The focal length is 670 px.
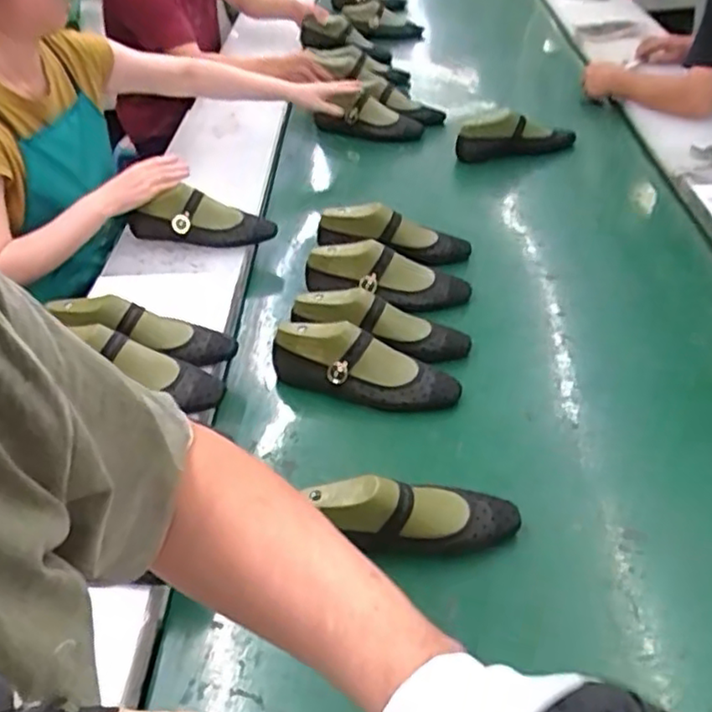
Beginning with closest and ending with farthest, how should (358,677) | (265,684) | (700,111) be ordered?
(358,677)
(265,684)
(700,111)

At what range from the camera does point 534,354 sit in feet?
3.50

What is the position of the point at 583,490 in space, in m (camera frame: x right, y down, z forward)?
(0.291, 0.172, 0.856)

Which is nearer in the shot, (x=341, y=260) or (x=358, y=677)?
(x=358, y=677)

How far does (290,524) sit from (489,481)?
0.55m

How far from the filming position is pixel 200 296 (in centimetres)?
121.3

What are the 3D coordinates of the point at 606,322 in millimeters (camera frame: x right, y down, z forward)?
(402, -53, 1074)

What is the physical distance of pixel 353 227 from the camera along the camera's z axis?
4.108ft

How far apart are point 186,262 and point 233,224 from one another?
11.8 centimetres

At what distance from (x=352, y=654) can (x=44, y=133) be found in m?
1.19

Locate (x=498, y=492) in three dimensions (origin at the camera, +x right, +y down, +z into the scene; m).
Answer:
(0.188, 0.179, 0.879)

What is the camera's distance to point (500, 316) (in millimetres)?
1148

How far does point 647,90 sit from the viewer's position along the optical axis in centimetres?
170.0

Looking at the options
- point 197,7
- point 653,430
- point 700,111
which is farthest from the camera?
point 197,7

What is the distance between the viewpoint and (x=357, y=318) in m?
1.00

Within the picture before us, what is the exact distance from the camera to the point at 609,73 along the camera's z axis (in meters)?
1.86

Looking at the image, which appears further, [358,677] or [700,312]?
[700,312]

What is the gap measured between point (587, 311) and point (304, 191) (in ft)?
3.36

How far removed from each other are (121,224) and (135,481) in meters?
1.08

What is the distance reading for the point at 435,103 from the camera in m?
2.18

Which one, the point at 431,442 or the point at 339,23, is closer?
the point at 431,442

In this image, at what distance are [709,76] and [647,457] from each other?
109.7 centimetres

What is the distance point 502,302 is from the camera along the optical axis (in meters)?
1.17
